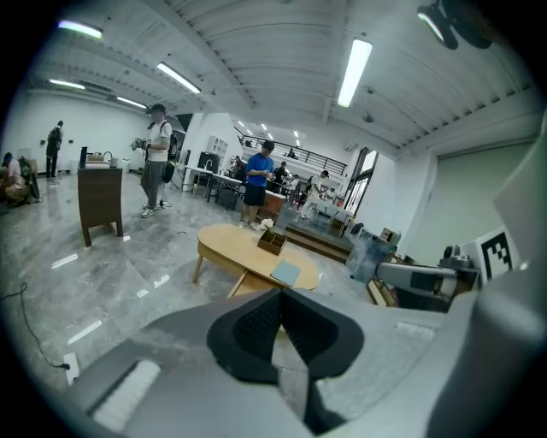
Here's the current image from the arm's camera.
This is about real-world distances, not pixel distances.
* **the point at <375, 127> to the point at <316, 262> straight line:** 2.87 m
* **the point at <258, 272> to the point at <201, 154> straight line:** 4.37 m
* **the point at <381, 295> to the point at <195, 192> straight line:** 4.66 m
